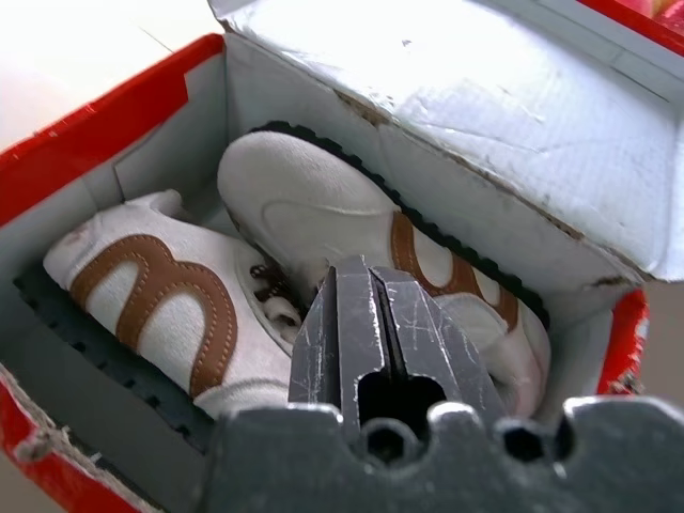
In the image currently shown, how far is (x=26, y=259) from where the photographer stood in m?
0.14

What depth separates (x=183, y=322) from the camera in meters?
0.13

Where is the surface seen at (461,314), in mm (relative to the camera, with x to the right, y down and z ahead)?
(44, 21, 149)

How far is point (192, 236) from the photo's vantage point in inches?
5.93

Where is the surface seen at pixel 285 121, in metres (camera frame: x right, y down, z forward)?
(-0.020, -0.055, 0.171)

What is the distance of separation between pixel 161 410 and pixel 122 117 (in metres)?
0.10

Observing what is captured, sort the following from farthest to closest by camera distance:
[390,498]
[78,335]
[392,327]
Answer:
[78,335] → [392,327] → [390,498]

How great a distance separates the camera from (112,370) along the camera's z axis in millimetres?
125

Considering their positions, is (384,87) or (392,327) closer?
(392,327)

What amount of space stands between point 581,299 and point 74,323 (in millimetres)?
178

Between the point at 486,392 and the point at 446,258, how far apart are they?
10.4 centimetres

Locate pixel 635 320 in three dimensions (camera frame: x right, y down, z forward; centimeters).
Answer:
(9.8, 2.1, 13.7)

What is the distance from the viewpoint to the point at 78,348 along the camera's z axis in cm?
12.9

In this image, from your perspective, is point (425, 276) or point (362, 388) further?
point (425, 276)

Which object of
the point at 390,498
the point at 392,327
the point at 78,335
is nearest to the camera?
the point at 390,498

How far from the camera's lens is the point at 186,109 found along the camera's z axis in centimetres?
16.7

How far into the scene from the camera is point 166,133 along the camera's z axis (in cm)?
16.5

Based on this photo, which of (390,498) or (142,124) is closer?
(390,498)

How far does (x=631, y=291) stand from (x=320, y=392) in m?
0.13

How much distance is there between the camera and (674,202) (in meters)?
0.16

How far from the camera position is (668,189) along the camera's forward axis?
0.16 meters

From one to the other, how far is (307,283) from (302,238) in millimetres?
17

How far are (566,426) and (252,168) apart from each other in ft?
0.44
